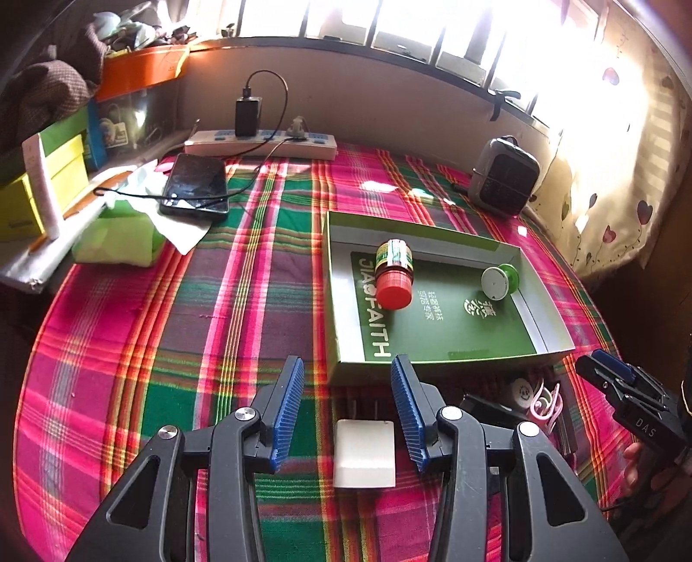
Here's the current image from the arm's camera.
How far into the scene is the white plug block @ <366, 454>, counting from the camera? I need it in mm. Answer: Roughly 123 millimeters from the viewpoint.
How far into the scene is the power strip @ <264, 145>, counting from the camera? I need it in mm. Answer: Roughly 358 millimeters from the viewpoint.
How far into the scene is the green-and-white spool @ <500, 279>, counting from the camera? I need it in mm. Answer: Roughly 236 millimeters from the viewpoint.
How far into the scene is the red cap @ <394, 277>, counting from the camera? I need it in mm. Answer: Roughly 198 millimeters from the viewpoint.
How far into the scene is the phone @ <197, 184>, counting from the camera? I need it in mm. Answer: Roughly 252 millimeters from the viewpoint.
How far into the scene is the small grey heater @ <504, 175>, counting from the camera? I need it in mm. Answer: Roughly 356 millimeters from the viewpoint.
